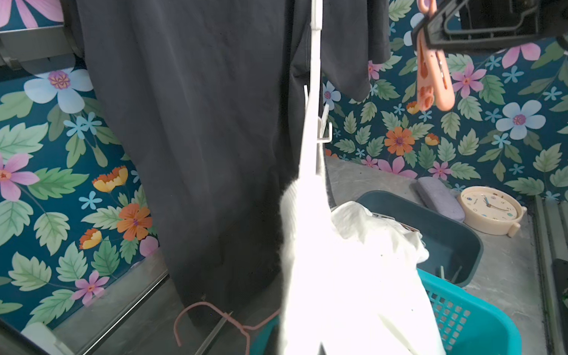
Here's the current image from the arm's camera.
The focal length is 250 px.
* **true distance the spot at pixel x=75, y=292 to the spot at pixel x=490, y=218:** 86.0 cm.
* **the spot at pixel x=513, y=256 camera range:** 49.4 cm.
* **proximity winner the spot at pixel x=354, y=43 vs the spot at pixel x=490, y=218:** The spot at pixel x=354, y=43.
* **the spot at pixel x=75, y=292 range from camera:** 48.0 cm.
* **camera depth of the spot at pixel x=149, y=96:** 35.7 cm.
